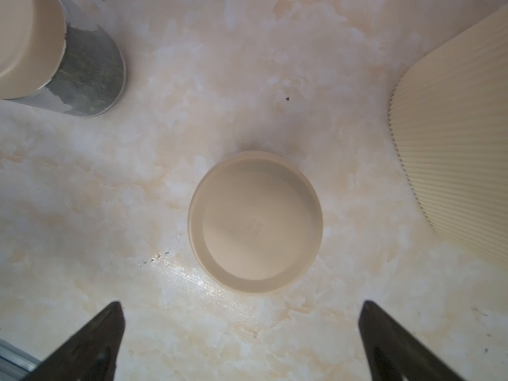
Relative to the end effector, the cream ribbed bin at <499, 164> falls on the right.
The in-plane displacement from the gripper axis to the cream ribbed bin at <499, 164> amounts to 6.3in right and 1.2in up.
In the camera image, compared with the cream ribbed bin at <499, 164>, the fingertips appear lower.
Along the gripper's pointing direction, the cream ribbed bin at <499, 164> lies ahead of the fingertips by 3.1in.
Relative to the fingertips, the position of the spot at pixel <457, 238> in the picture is higher.
